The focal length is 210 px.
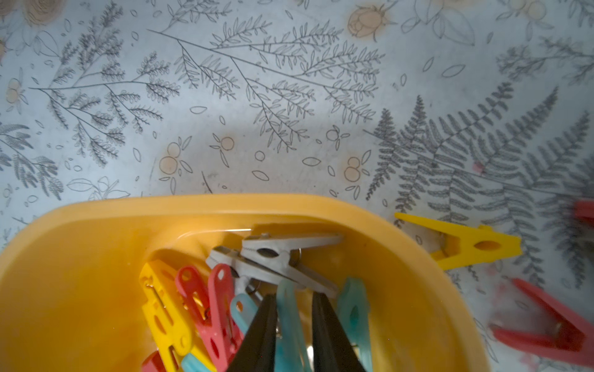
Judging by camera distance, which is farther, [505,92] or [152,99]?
[152,99]

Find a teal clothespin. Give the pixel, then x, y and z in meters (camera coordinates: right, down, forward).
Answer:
[289,309], at (-0.002, 0.051, 0.093)

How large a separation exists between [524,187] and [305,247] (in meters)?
0.120

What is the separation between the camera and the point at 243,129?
132 millimetres

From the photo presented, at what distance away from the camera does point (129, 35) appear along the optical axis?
0.477 feet

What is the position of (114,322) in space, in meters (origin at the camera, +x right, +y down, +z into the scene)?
(-0.100, 0.071, 0.116)

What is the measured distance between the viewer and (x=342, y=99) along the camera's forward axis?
0.124 m

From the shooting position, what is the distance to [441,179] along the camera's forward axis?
0.378ft

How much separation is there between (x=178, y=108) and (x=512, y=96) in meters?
0.196

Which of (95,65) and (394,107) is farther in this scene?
(95,65)

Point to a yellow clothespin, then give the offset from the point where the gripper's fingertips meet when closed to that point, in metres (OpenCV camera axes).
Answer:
[466, 244], offset (0.083, -0.024, 0.006)

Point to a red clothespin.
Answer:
[573, 339]

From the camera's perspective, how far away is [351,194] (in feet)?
0.398

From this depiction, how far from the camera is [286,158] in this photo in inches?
5.02

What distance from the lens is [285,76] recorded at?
0.129 metres

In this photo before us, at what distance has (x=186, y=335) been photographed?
0.109 m

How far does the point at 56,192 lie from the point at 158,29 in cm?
13.2

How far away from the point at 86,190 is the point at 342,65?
0.193 m

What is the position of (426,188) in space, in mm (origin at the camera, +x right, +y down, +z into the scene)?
(74, 1, 116)
